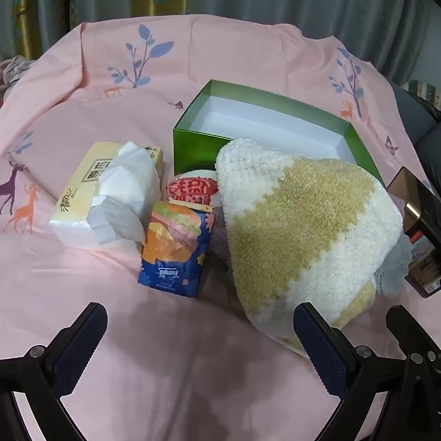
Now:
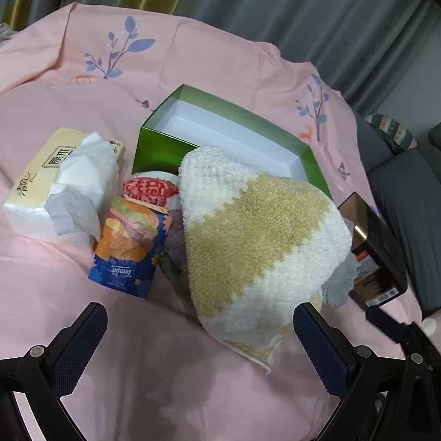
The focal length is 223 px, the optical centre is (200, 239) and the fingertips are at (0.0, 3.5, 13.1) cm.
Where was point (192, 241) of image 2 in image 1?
[233, 237]
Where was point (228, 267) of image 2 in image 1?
[272, 261]
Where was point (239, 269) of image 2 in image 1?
[284, 262]
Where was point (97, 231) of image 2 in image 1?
[141, 236]
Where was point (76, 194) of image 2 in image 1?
[117, 204]
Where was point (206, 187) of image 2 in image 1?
[243, 180]
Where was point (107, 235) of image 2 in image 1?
[152, 239]
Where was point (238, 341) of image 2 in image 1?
[289, 337]
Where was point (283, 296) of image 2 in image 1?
[332, 288]
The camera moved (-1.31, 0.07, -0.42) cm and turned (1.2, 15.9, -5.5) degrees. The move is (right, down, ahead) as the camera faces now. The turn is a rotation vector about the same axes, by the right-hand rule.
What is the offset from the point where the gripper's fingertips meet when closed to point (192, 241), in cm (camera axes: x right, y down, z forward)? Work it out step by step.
In image 1: (233, 237)
Lens distortion: small
With the camera's turn undone = (233, 237) rotated by (-1.2, -15.9, 5.5) degrees = (171, 242)
Shift in x = 171 - 192 = -21 px
Pixels from centre = 171 - 200 = -29 px
Depth = (focal length * move right - pixels from centre * move ahead) / shift = (223 * (-1.31) - (-29) * (-0.42)) / (-21) = (-292.13 - 12.18) / (-21) = -304.31 / (-21) = 14.5 cm
Right of the camera = (x - centre x) * depth / focal length = (192 - 200) * 14.5 / 223 = -0.5 cm
Down from the camera = (y - centre y) * depth / focal length = (241 - 239) * 14.5 / 223 = 0.1 cm
From the fingertips = (right, down, depth) - fingertips = (-0.5, 0.1, 14.5) - (0.0, 3.5, 13.1) = (-0.5, -3.4, 1.4) cm
Would closing now pinch that exact spot? no
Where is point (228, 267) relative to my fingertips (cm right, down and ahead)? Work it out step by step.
In image 1: (272, 261)
Lens distortion: too large to triangulate
Depth by eye ≈ 14.3 cm
Right of the camera = (x - centre x) * depth / focal length = (228 - 200) * 14.3 / 223 = 1.8 cm
Down from the camera = (y - centre y) * depth / focal length = (267 - 239) * 14.3 / 223 = 1.8 cm
From the fingertips = (right, down, depth) - fingertips = (1.8, 1.8, 14.3) - (0.0, 3.5, 13.1) = (1.8, -1.7, 1.2) cm
Would closing now pinch that exact spot? no
